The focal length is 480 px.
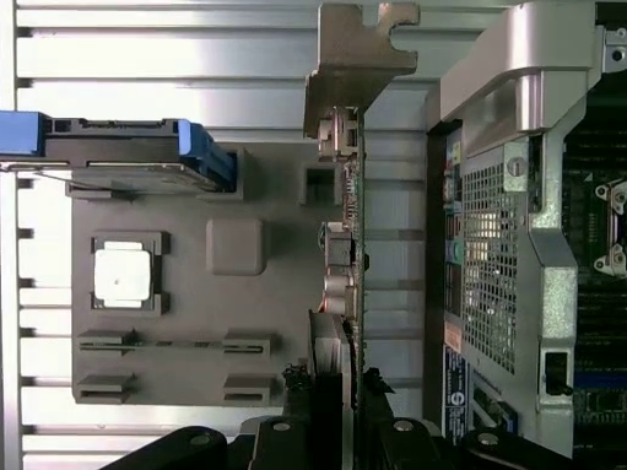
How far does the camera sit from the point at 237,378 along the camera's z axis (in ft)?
1.234

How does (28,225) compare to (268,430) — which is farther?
(28,225)

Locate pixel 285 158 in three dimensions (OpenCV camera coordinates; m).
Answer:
(-0.022, -0.059, 0.379)

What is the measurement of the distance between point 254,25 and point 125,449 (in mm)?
356

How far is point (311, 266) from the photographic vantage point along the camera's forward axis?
15.00 inches

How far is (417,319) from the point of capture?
0.387 meters

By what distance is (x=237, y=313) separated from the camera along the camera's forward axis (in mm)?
381

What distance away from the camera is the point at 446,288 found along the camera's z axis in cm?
36.6

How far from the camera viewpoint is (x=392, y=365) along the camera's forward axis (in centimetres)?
38.8

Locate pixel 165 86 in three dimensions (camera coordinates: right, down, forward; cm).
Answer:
(-11.8, -11.8, 38.4)

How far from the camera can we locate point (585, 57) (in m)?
0.216

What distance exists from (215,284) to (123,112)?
0.156m

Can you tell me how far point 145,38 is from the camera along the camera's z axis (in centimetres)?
38.4

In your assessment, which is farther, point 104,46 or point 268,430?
point 104,46

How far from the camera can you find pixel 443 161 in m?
0.366

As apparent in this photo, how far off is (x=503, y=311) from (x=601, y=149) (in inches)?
7.43

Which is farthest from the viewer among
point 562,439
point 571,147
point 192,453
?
point 571,147

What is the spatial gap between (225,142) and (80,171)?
15.1 cm

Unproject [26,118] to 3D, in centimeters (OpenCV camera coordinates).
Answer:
(-13.4, -5.5, 22.4)

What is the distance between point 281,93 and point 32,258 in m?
0.239

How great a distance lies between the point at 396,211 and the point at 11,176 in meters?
0.309

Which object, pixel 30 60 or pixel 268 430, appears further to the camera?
pixel 30 60

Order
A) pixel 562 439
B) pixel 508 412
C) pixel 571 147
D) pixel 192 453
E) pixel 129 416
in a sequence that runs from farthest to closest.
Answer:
pixel 129 416, pixel 571 147, pixel 508 412, pixel 562 439, pixel 192 453
